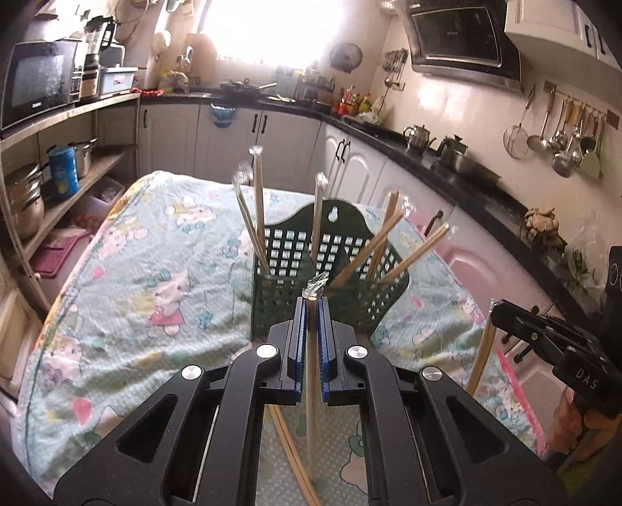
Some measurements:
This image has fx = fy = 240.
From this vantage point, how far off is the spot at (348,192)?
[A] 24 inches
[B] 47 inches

[B]

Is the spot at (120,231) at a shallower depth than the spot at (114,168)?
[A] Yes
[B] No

[A]

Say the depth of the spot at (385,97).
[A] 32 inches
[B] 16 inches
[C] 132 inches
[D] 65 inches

[D]

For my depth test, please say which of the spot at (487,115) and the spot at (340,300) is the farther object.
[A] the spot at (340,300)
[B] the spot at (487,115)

[B]

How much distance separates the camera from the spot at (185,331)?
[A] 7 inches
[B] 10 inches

[B]

